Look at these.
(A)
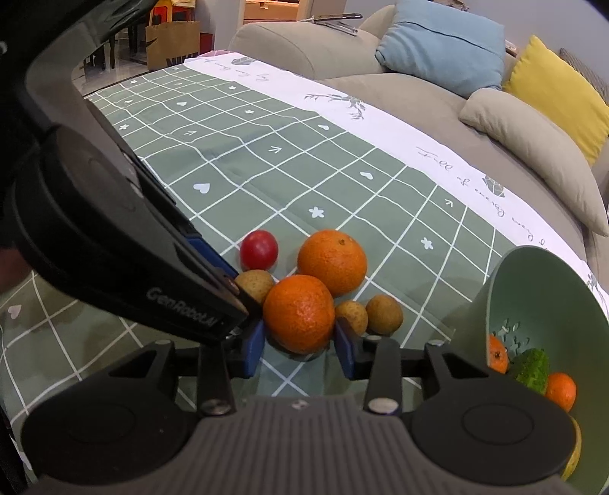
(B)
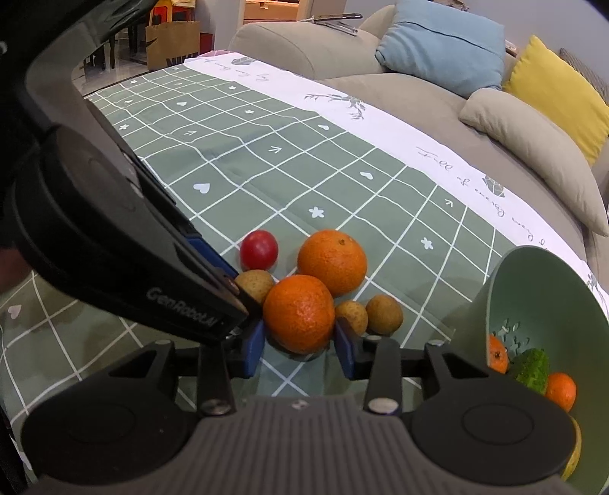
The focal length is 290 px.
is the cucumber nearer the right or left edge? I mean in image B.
right
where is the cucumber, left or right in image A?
right
